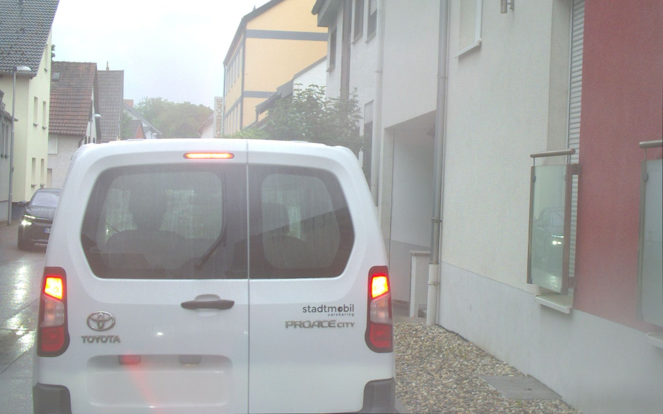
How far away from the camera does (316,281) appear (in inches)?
218

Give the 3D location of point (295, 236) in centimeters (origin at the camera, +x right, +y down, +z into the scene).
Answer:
(-16, 16, 560)

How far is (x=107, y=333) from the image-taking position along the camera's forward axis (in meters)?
5.42

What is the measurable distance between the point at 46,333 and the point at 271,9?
49.6 m

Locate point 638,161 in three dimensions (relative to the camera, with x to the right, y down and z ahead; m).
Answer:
(1.94, -0.26, 7.44)

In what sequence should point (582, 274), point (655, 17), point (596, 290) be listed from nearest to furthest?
point (655, 17)
point (596, 290)
point (582, 274)

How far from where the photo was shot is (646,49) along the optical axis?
24.1 feet

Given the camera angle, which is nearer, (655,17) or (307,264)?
(307,264)

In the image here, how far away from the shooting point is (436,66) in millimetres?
15533

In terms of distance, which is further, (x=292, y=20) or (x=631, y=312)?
(x=292, y=20)

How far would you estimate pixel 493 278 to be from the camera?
11564 mm

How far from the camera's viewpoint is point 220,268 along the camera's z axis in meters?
5.48

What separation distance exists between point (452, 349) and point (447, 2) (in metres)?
5.01

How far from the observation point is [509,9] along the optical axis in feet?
36.9

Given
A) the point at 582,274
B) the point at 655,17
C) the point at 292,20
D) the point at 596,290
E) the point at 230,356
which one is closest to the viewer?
the point at 230,356

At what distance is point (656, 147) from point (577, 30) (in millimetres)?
2500

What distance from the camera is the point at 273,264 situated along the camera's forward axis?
5498mm

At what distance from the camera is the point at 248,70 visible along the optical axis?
61.9m

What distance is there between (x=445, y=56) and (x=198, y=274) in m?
9.67

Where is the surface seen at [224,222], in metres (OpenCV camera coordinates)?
(-0.49, 0.09, 5.50)

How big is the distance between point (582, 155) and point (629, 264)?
3.48ft

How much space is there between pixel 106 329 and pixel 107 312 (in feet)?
0.27

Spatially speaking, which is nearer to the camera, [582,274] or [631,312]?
[631,312]
